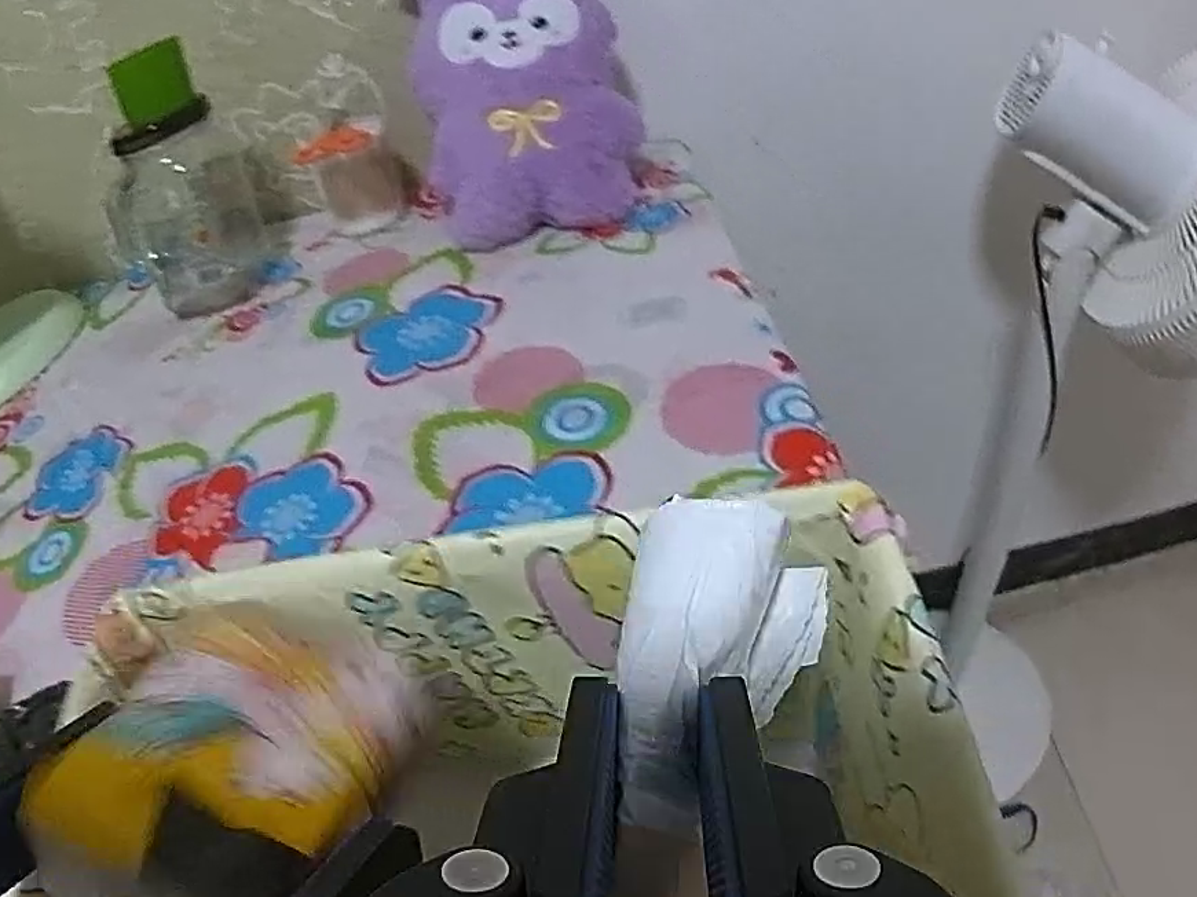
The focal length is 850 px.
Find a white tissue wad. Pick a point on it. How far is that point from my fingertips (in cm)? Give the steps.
Where the fingertips would meet: pixel (659, 725), depth ≈ 12.9 cm
White tissue wad: pixel (716, 607), depth ≈ 13.4 cm
Ahead = object depth − fingertip depth = 13.4 − 12.9 = 0.5 cm
Right of the fingertips ≈ 0.9 cm
Down from the fingertips ≈ -1.8 cm
Total distance = √(ahead² + right² + down²) = √(0.5² + 0.9² + (-1.8)²) = 2.1 cm
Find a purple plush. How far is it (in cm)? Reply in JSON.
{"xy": [509, 66], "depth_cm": 47.3}
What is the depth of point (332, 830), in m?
0.126
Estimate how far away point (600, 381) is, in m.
0.395
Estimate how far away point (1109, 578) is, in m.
1.142
